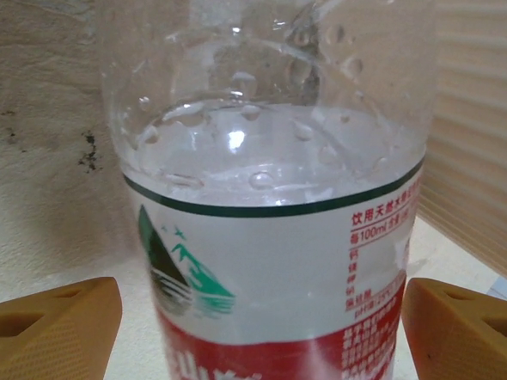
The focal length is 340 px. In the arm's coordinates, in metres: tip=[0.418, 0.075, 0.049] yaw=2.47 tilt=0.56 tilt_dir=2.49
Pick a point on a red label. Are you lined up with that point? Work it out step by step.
Red label: at (357, 352)
Where the gripper would land: (210, 231)
Gap right in the picture ≈ 0.001 m
Gap up in the picture ≈ 0.013 m (measured parallel to the ground, though from here the point appears below the landing spot)
Picture right, in the arm's axes = (cos(yaw), sin(yaw)) = (cos(2.47), sin(2.47)) = (-0.783, 0.622)
Picture up, in the arm's axes = (-sin(yaw), cos(yaw)) = (-0.622, -0.783)
Move = gap right × picture right + gap up × picture up = 0.001 × (-0.783, 0.622) + 0.013 × (-0.622, -0.783) = (-0.009, -0.010) m
Goal = tip + move = (0.418, 0.075) + (-0.009, -0.010) = (0.409, 0.065) m
Distance to move = √((-0.009)² + (-0.010)²) = 0.013 m
Lined up (within 0.02 m)? 0.013 < 0.02, so yes
